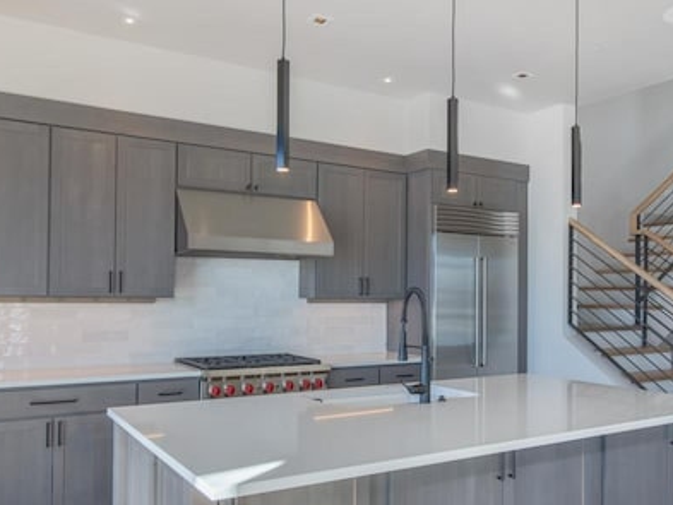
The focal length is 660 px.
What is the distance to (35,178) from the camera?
14.0 feet

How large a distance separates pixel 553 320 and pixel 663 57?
2268 mm

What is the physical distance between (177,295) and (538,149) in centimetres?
342

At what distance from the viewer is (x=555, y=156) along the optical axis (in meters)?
5.79

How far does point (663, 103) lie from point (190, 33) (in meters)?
5.56

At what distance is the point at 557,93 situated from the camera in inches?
215

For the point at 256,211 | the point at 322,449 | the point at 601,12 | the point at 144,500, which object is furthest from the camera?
the point at 256,211

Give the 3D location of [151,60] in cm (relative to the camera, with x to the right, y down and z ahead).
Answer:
(-127, -131, 479)

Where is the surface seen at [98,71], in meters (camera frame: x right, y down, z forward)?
(-1.56, -1.19, 4.61)

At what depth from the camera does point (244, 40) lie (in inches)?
180

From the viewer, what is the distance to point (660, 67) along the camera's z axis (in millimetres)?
4738

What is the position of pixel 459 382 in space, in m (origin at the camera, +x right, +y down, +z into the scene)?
(0.66, 0.70, 3.48)

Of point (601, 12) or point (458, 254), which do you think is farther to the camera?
point (458, 254)

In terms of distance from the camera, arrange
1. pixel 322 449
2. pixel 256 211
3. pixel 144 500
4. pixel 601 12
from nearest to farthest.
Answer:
pixel 322 449 → pixel 144 500 → pixel 601 12 → pixel 256 211

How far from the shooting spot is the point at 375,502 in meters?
2.16

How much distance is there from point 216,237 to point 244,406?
1.94 m

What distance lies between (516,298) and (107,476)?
353 cm

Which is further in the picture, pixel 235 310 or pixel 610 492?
pixel 235 310

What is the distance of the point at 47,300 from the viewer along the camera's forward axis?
14.7 ft

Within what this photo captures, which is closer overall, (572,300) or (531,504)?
(531,504)

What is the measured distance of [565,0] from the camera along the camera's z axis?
148 inches

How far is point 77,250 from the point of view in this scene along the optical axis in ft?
14.3

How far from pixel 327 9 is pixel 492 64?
143cm
